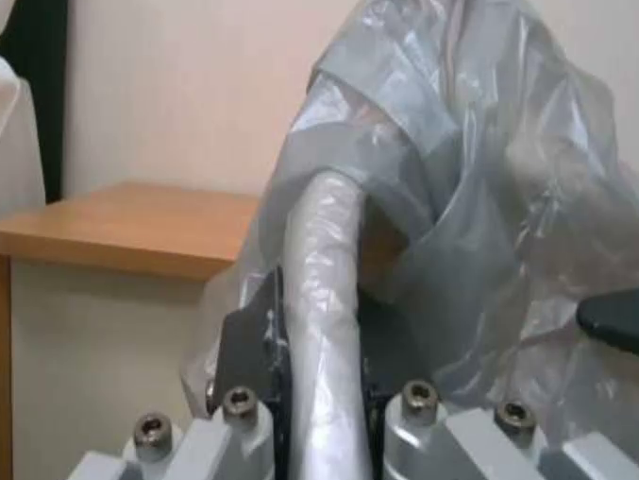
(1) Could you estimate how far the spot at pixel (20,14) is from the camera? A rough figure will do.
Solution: 509 millimeters.
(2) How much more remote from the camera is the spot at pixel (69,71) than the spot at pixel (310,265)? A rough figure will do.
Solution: 466 millimeters.
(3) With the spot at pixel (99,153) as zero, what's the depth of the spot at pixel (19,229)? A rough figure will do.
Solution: -316 millimeters.
